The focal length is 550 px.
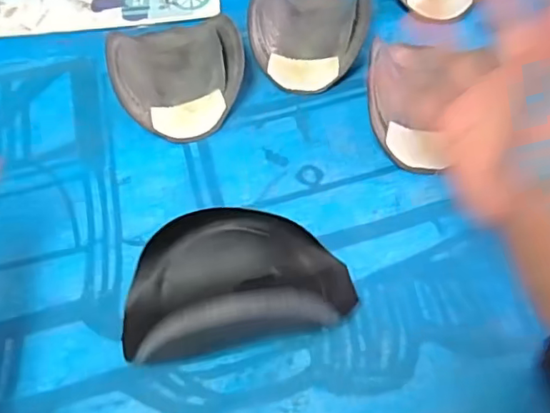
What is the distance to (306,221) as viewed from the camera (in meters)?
0.418

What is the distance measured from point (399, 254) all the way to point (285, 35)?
9.73 inches

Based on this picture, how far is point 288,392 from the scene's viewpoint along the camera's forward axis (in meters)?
0.348

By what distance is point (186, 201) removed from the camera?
1.435ft

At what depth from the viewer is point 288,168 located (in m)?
0.454

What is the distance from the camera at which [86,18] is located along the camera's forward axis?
581mm

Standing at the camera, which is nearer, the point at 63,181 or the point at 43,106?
the point at 63,181

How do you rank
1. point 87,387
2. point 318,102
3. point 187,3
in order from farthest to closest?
point 187,3 → point 318,102 → point 87,387

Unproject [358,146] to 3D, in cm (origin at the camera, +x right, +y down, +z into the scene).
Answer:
(7.0, -5.0, 46.1)

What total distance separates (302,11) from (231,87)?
13.4 centimetres

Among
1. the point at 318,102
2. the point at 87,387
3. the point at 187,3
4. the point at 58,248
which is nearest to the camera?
the point at 87,387

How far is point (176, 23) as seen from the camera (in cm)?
55.6

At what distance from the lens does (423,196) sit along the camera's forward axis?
1.390 ft

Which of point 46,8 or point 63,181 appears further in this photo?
point 46,8

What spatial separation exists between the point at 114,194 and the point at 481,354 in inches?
11.72

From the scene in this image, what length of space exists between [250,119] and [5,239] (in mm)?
220

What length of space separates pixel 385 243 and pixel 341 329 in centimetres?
8.0

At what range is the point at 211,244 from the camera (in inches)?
15.18

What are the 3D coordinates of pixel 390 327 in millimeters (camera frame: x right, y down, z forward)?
(77, 80, 366)

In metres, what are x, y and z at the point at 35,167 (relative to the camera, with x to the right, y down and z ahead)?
(-0.202, -0.033, 0.465)

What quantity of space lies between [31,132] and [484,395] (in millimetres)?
420

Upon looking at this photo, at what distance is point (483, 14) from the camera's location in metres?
0.529

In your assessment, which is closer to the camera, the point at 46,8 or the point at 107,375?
the point at 107,375
